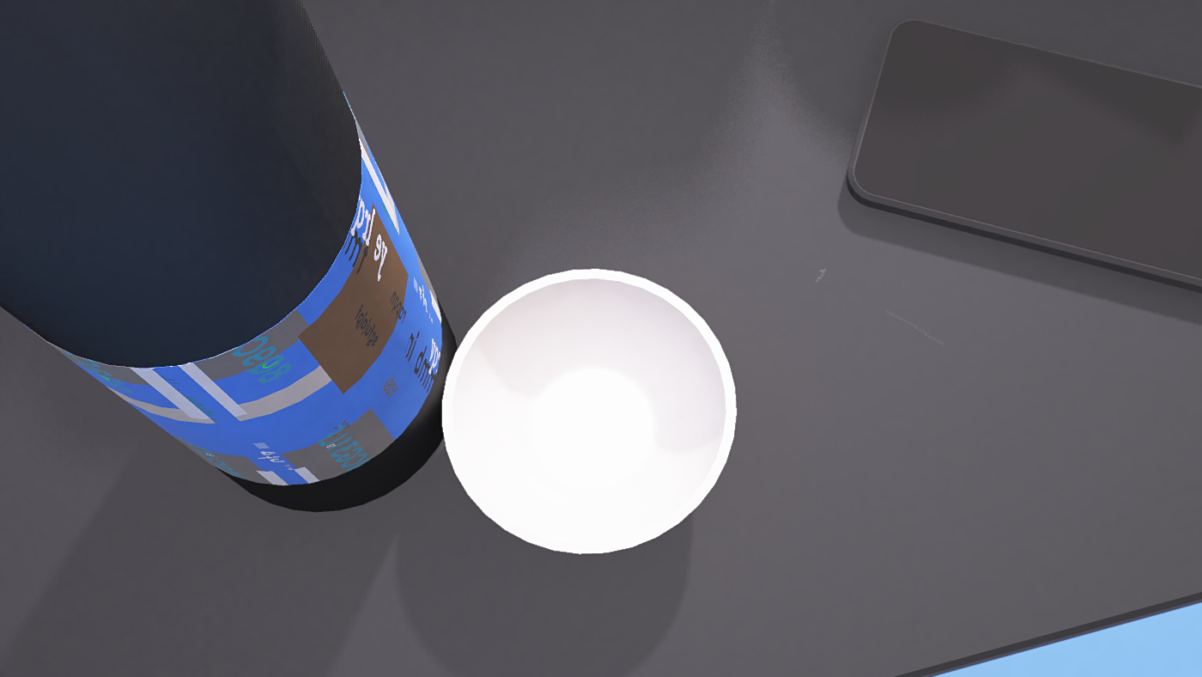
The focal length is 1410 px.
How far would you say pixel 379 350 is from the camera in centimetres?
36.1

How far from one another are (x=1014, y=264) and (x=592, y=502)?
16.0 cm

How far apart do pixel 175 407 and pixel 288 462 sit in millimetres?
59

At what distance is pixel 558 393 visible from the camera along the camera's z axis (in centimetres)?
45.4

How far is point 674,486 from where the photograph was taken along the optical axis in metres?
0.43

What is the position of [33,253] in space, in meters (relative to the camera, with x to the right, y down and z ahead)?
(-0.097, -0.014, 0.241)

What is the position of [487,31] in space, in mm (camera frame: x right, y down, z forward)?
(-41, -109, 502)

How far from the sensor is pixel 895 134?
1.551 feet

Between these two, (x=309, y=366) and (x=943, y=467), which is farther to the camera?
(x=943, y=467)

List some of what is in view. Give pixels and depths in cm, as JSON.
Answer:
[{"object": "bowl", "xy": [589, 411], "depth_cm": 45.2}]

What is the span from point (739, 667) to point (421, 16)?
0.828 ft

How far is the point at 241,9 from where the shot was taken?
0.23 meters

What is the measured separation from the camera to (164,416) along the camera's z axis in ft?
1.14

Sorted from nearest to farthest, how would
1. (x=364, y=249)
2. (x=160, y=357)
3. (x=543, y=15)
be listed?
(x=160, y=357), (x=364, y=249), (x=543, y=15)

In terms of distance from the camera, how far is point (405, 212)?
0.48 meters

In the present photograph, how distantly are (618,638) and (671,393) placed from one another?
79mm

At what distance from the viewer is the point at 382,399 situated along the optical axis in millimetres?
384

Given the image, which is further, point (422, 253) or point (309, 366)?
point (422, 253)
